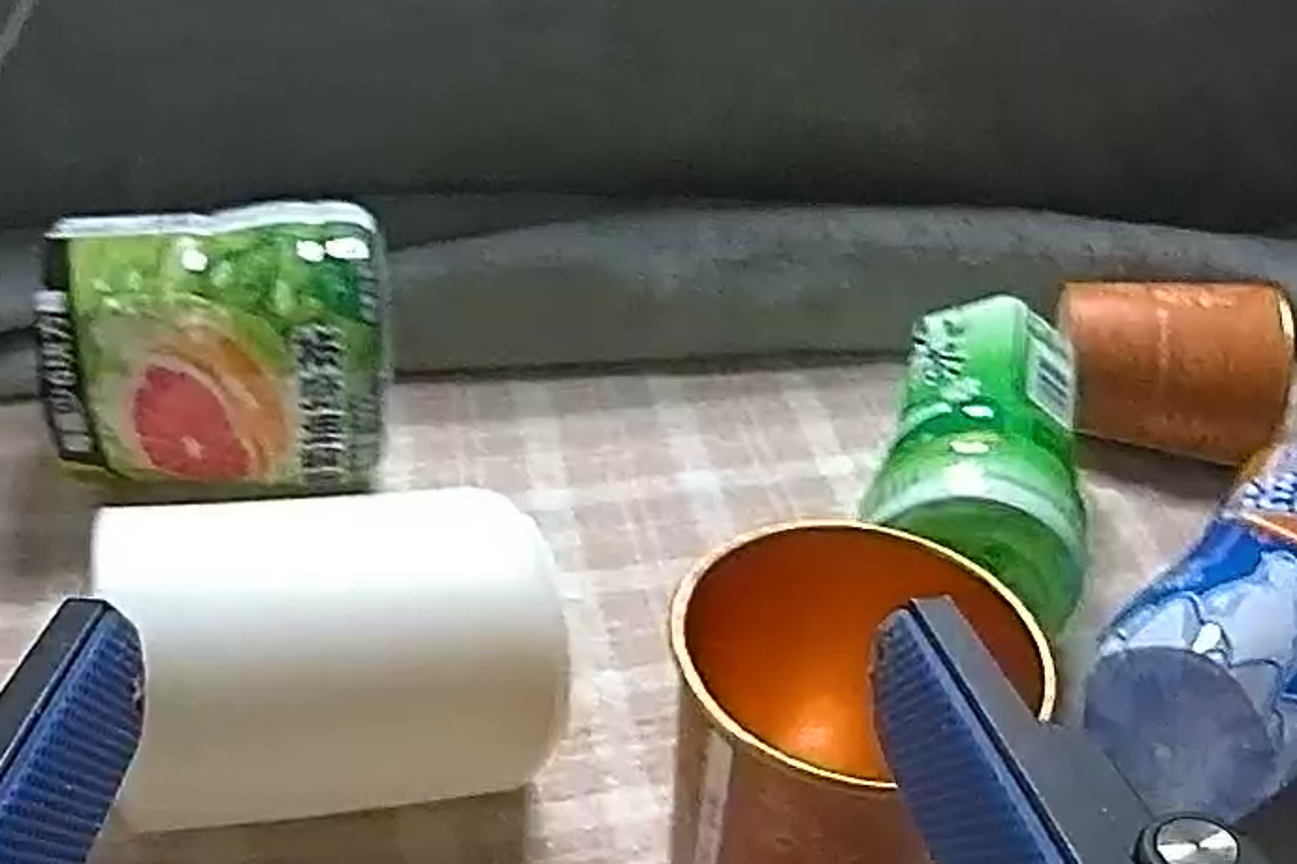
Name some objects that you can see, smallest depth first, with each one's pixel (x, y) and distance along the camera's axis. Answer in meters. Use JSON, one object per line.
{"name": "white cylinder", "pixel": [315, 656], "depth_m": 0.221}
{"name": "green snack package", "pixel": [979, 464], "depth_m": 0.281}
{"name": "green snack package", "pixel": [247, 349], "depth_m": 0.309}
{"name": "orange metal cup", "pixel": [1194, 369], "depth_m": 0.356}

